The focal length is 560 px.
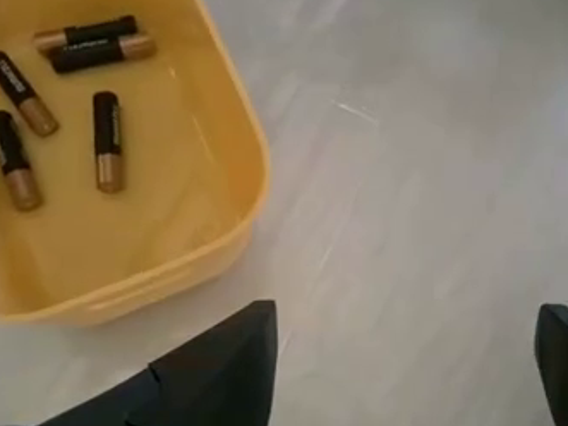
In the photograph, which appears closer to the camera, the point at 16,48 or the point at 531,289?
the point at 531,289

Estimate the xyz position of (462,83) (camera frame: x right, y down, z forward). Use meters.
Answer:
(0.087, -0.063, 0.265)

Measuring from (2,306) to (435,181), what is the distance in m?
0.174

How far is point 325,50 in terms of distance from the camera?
0.270m

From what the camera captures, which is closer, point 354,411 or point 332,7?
point 354,411

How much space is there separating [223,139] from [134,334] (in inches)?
3.34

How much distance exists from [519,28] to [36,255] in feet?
0.822

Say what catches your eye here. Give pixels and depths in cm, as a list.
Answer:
- yellow oblong plastic tray [189, 107]: 24.9 cm

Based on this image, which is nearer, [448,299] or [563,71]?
[448,299]

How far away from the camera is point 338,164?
0.248 metres

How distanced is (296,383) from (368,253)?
61 millimetres

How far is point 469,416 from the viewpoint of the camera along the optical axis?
20.8 centimetres

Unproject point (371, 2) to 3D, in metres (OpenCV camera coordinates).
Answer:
(0.045, -0.107, 0.283)

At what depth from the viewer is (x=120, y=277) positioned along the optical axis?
0.727 ft

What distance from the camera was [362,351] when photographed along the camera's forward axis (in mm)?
217

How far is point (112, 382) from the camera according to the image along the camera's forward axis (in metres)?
0.211

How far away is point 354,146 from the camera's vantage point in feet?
0.823

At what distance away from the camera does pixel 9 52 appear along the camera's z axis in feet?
0.849
